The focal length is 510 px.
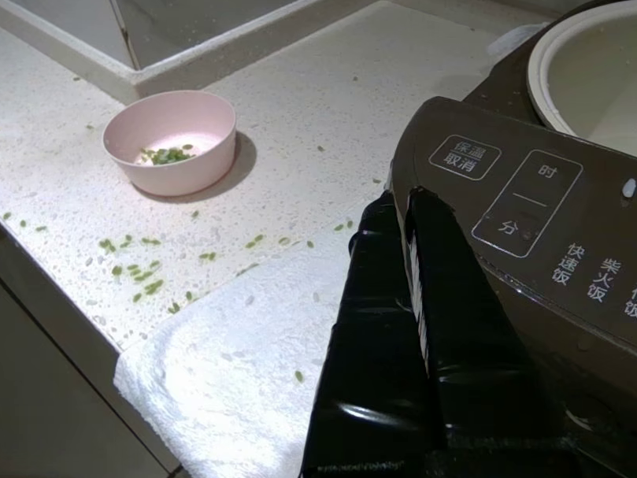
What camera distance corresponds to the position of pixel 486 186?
6.66 inches

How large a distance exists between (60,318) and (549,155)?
25.02 inches

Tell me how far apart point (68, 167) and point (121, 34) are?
142 millimetres

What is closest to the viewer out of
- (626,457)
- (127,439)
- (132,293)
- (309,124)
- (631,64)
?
(626,457)

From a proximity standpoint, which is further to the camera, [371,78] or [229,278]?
[371,78]

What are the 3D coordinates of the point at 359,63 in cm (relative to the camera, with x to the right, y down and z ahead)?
(5.0, -21.4, 61.4)

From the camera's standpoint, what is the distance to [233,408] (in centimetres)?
32.1

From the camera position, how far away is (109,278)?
1.357ft

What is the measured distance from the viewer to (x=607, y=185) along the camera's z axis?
15.8 cm

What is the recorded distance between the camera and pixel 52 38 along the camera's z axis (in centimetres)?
63.5

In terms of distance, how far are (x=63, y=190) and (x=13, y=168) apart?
0.071m

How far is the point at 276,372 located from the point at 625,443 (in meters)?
0.231

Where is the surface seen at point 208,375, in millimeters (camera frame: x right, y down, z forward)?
(-71, 88, 339)

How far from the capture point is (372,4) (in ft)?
2.394

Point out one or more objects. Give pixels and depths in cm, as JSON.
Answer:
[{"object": "bowl", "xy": [179, 168], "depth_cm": 43.7}]

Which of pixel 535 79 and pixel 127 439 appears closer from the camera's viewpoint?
pixel 535 79

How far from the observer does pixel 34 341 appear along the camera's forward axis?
25.93 inches

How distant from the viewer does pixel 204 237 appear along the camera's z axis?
433 mm
